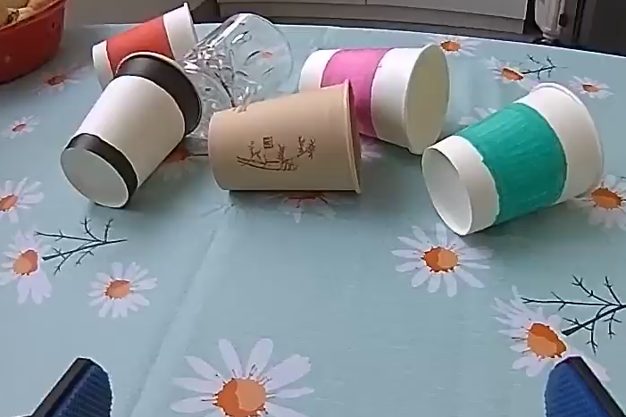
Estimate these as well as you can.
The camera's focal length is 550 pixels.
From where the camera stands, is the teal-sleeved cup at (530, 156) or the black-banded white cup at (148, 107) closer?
The teal-sleeved cup
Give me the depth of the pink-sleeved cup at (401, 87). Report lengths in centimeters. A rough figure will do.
34 cm
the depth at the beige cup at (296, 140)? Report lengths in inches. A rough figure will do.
12 in
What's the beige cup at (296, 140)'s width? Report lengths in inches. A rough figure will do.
2 in
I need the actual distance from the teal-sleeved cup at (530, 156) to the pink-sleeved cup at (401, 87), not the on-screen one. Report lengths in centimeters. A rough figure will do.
10 cm
